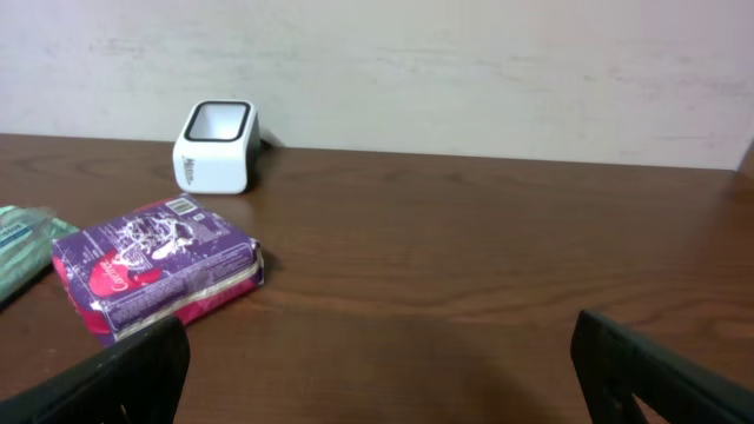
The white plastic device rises 9cm from the table.
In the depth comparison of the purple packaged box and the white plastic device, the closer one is the purple packaged box.
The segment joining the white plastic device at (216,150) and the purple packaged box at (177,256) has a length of 21cm.
